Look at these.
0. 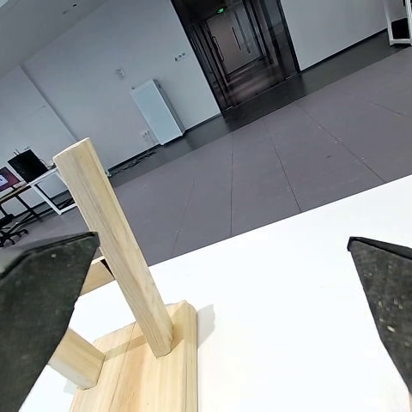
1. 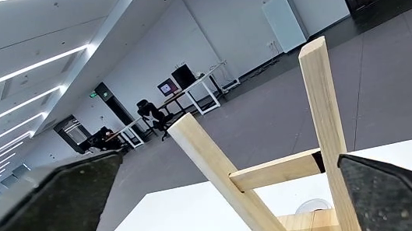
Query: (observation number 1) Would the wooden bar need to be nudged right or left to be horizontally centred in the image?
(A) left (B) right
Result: (A)
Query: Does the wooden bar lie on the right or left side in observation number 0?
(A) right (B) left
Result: (B)
